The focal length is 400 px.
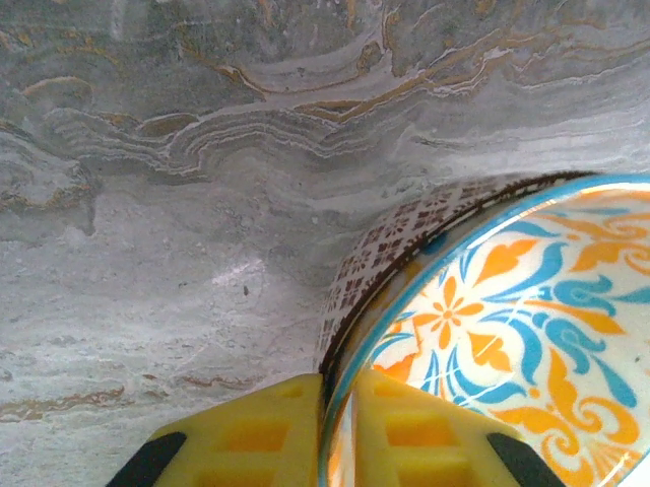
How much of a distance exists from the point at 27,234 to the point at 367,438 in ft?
0.387

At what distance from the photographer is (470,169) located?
0.153 m

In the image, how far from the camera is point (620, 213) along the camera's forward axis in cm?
11.0

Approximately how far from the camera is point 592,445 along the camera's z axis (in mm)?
131

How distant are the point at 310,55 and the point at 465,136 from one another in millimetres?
64

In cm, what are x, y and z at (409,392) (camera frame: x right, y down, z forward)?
(1.6, 2.9, 7.7)

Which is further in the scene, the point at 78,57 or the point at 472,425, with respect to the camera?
the point at 78,57

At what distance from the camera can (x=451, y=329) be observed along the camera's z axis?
0.144 m

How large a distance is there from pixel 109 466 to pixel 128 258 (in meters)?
0.100

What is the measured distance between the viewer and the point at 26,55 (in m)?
0.101

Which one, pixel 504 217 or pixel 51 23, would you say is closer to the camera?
pixel 504 217

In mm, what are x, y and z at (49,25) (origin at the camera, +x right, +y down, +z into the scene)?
(-71, -55, 100)

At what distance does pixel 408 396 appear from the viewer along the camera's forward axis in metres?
0.075

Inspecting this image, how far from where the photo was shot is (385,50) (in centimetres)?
12.5

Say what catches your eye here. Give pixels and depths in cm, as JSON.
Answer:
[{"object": "bowl", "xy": [508, 315], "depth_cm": 14.5}]

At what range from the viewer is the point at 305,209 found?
14.1cm

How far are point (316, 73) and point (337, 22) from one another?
0.016 m

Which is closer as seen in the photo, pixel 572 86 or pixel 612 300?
pixel 612 300
